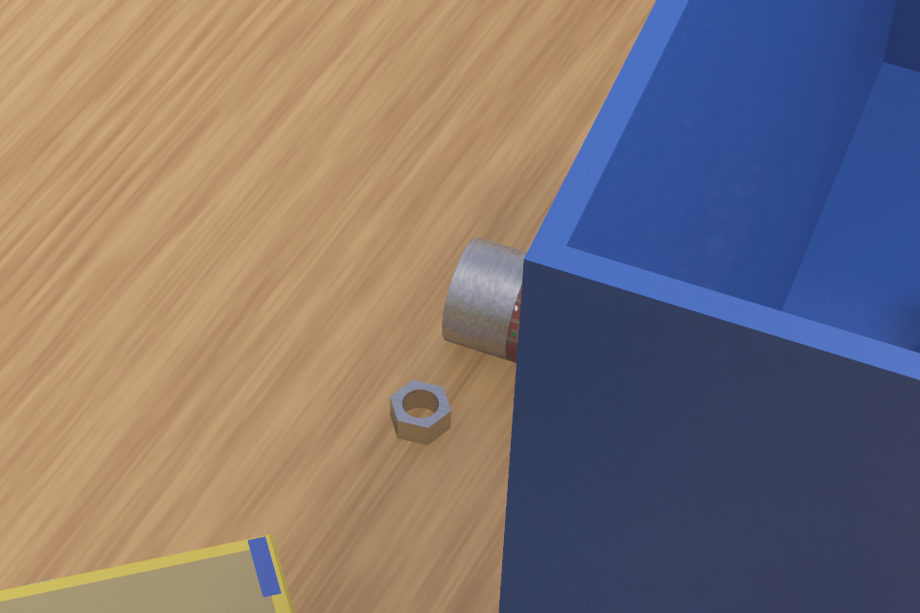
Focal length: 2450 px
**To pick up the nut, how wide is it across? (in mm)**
14 mm

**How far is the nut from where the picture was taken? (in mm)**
575 mm

